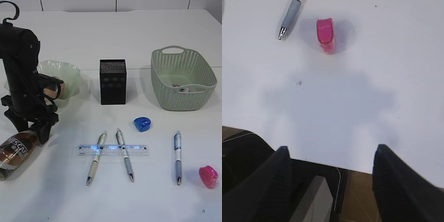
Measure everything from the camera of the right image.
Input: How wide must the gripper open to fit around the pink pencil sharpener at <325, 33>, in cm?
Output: 1.9 cm.
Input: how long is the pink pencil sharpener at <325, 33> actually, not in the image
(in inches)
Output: 1.6 in.
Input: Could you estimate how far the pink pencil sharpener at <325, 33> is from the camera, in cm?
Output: 26.3 cm.
